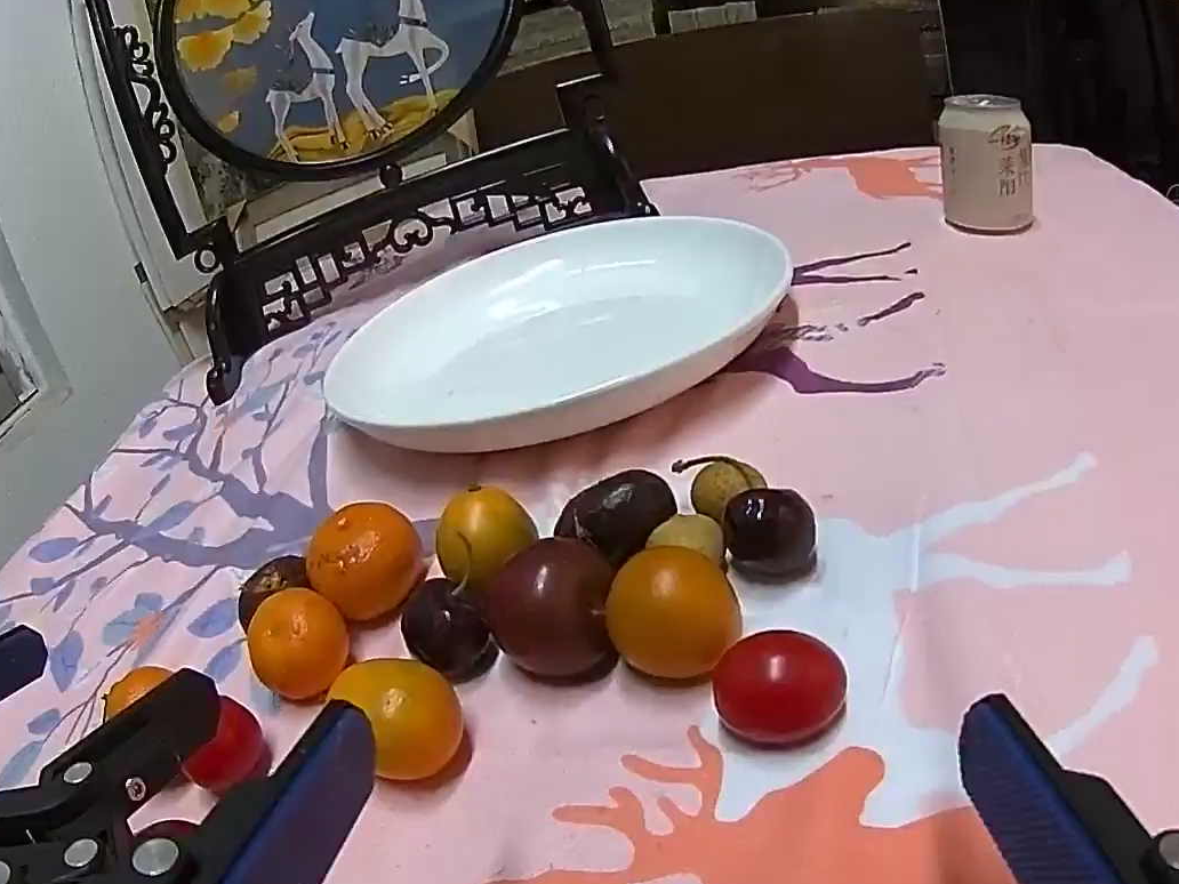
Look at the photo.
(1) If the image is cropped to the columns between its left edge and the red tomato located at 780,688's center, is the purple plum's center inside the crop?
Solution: yes
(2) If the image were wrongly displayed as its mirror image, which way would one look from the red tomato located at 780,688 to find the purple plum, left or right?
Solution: right
